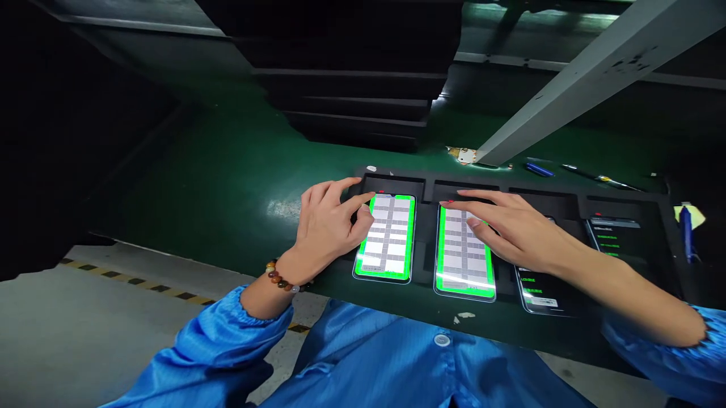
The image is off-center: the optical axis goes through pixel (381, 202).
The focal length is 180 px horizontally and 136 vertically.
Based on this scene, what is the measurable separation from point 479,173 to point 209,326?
463 millimetres

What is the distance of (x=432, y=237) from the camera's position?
261 mm

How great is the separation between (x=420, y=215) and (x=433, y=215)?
0.065ft

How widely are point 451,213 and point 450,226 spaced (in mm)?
28

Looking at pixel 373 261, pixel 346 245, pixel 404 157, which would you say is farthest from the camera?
pixel 404 157

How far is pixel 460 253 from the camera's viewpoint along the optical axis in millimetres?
247

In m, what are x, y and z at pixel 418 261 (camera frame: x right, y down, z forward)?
(0.052, 0.111, 0.250)

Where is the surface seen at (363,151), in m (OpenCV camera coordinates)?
(-0.033, -0.127, 0.331)

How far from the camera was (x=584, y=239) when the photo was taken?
27.3 centimetres

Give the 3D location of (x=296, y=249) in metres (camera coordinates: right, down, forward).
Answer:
(-0.110, 0.081, 0.227)

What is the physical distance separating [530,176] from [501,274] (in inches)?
8.83

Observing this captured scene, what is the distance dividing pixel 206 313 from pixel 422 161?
0.420m

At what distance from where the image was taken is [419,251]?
0.253m

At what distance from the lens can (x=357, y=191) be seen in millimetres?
288

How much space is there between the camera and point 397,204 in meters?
0.284

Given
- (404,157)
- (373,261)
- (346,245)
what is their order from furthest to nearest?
(404,157) → (373,261) → (346,245)

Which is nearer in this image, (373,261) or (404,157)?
(373,261)

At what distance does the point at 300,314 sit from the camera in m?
0.997

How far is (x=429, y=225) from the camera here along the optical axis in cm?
27.3

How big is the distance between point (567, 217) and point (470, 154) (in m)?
0.210

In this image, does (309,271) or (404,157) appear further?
(404,157)

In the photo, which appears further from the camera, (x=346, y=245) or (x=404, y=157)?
(x=404, y=157)

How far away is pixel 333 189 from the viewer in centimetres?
23.5
